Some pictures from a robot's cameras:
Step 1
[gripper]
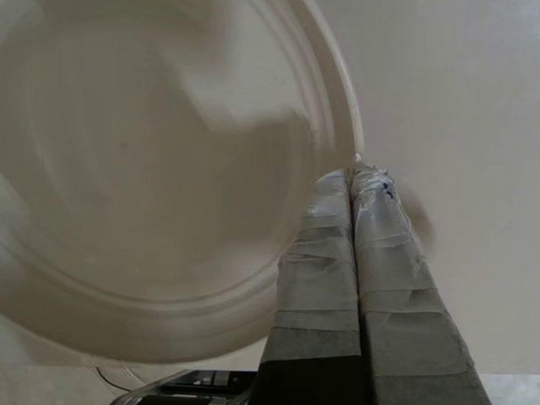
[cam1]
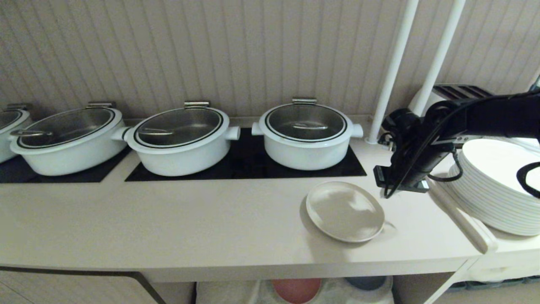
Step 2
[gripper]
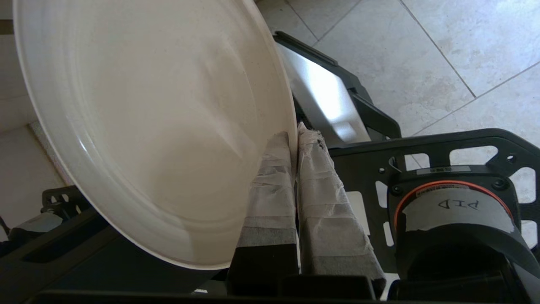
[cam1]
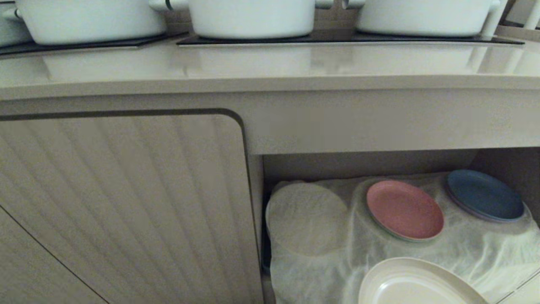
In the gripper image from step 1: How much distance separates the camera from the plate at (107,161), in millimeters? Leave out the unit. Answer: 198
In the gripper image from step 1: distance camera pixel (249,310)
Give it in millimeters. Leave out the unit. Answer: 204
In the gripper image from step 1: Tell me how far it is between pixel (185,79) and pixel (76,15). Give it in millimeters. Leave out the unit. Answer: 44
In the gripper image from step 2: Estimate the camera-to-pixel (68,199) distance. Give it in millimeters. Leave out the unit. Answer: 540
